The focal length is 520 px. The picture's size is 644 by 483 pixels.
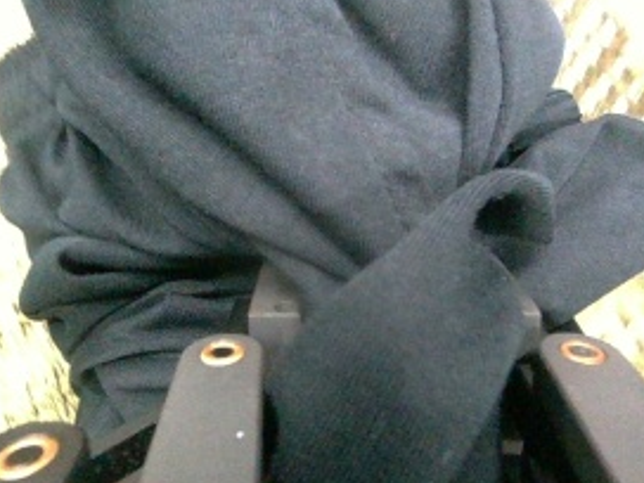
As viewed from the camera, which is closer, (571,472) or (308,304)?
(571,472)

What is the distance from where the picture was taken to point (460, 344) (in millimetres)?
68

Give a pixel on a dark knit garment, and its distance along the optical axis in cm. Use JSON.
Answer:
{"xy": [320, 192], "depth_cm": 8.2}

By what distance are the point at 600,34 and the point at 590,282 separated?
12.7cm

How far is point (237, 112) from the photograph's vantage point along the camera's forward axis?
0.079 m

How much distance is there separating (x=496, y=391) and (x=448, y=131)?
4.5 cm

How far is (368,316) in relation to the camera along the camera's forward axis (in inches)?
2.69

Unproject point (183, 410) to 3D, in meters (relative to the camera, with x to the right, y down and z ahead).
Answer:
(-0.016, 0.020, 0.061)

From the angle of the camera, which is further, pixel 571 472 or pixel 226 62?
pixel 226 62

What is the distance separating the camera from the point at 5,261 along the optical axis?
7.28 inches

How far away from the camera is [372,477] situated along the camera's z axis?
6.2cm

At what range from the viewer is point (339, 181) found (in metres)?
0.082

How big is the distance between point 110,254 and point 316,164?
4.4 centimetres

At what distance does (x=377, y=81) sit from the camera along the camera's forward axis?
0.087 meters

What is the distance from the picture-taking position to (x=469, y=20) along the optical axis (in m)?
0.090

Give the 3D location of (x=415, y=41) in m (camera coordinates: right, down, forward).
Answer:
(0.016, -0.035, 0.089)
